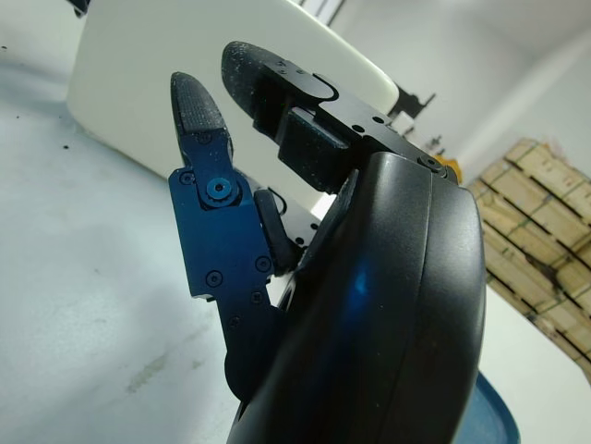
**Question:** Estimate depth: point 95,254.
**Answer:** 0.170 m

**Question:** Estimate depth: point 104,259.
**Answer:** 0.171 m

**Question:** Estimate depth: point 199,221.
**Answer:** 0.077 m

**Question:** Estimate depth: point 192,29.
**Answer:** 0.204 m

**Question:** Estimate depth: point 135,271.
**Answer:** 0.176 m

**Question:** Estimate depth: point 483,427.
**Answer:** 0.228 m

